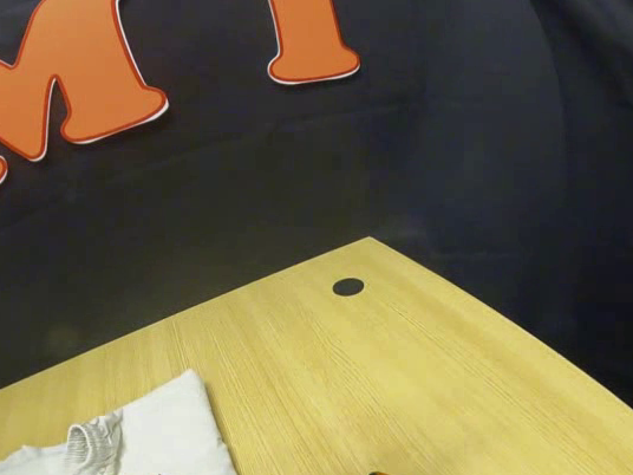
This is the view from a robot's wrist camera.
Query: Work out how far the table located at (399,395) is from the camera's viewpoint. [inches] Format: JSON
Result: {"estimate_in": 16.5}
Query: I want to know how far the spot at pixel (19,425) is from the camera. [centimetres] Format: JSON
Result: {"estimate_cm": 42.6}
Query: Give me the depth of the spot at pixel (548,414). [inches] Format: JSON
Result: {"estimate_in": 13.5}
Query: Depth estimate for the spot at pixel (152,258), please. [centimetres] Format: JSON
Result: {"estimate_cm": 60.3}
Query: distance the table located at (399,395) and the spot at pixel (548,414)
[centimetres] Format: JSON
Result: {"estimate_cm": 19.5}
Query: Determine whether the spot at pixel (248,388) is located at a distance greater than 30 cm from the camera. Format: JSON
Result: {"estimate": true}
